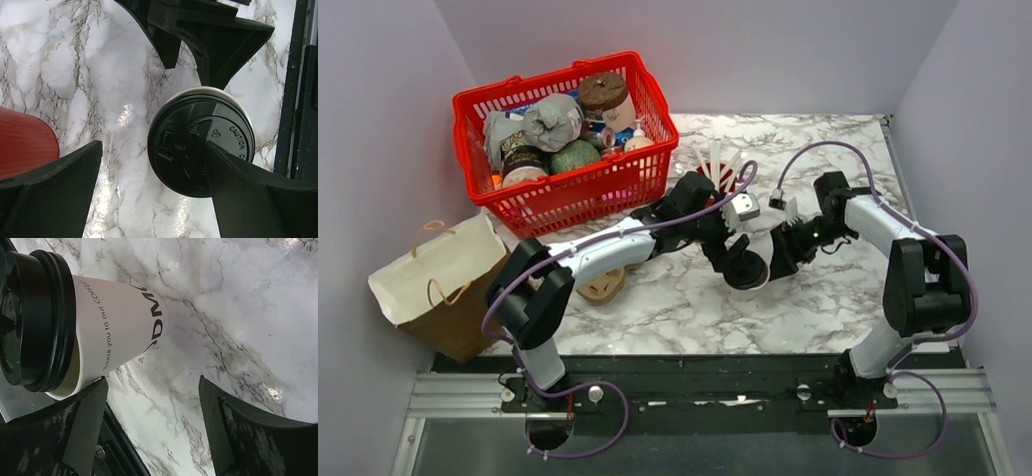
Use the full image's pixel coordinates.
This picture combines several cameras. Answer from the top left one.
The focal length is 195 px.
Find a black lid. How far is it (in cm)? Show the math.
Position in the image: (201, 141)
Endpoints: (156, 175), (238, 108)
Size in pixels = sqrt((238 - 156)^2 + (175 - 108)^2) = 106 px
Actual size ≈ 8.3 cm
Distance = focal length * actual size / size in pixels = 195 * 8.3 / 106 = 15.3 cm
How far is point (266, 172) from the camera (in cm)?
8.6
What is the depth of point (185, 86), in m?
0.285
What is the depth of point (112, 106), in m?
0.269
